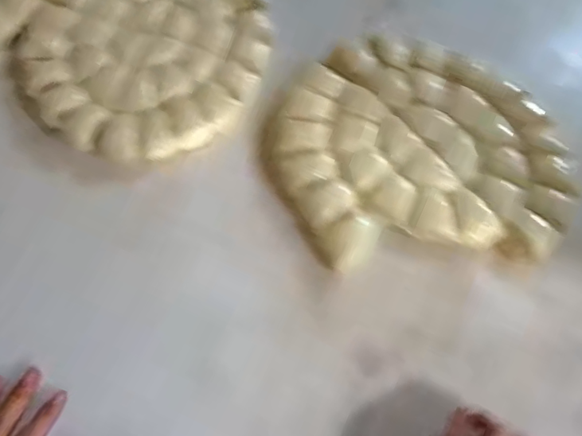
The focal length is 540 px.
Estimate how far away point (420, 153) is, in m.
0.538
